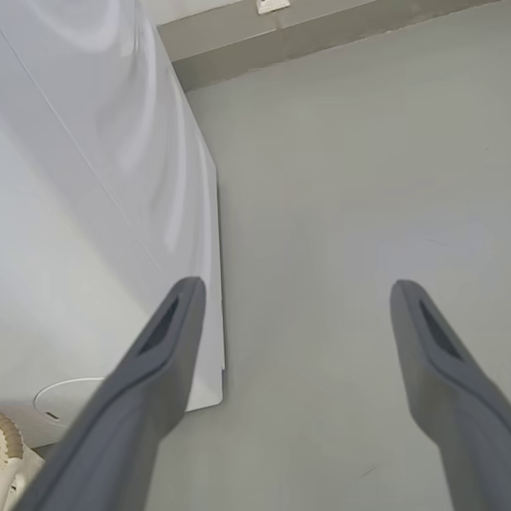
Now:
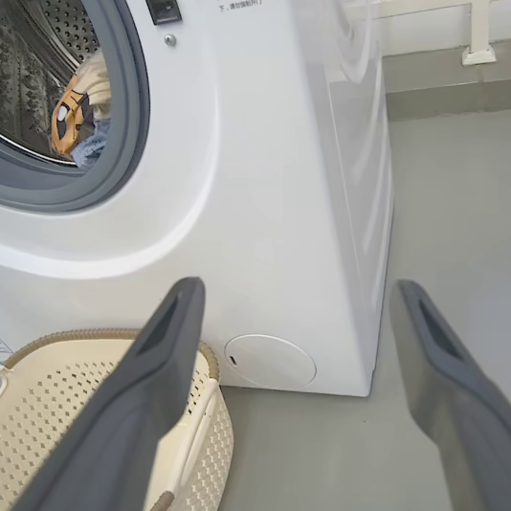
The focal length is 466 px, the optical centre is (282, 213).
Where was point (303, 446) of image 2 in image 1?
[158, 482]
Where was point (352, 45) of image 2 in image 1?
[78, 7]
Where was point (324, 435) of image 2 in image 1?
[179, 461]
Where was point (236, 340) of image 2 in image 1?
[42, 395]
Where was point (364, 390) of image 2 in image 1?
[215, 397]
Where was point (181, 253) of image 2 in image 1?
out of view
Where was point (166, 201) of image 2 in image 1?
out of view
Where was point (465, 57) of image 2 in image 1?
[259, 6]
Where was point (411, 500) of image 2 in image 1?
[280, 503]
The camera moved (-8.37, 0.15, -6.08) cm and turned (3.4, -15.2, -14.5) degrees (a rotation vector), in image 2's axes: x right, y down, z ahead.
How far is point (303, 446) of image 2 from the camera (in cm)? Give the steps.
Same point in image 1: (158, 482)
Lens distortion: small
Corrected for the turn = (158, 482) rotated by (-3.4, 15.2, 14.5) degrees = (216, 480)
Disparity in x = 216 - 303 = -87 px
Pixels from centre = 216 - 282 = -66 px
Depth = (focal length * move right - pixels from centre * move ahead) / disparity = (466 * (-8.37) - (-66) * (-6.08)) / (-87) = (-3900.42 - 401.28) / (-87) = -4301.7 / (-87) = 49.4 cm
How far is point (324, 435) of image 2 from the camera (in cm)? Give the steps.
Same point in image 1: (179, 461)
Lens distortion: small
Corrected for the turn = (179, 461) rotated by (-3.4, 15.2, 14.5) degrees = (240, 468)
Disparity in x = 240 - 324 = -84 px
Pixels from centre = 240 - 282 = -42 px
Depth = (focal length * move right - pixels from centre * move ahead) / disparity = (466 * (-8.37) - (-42) * (-6.08)) / (-84) = (-3900.42 - 255.36) / (-84) = -4155.78 / (-84) = 49.5 cm
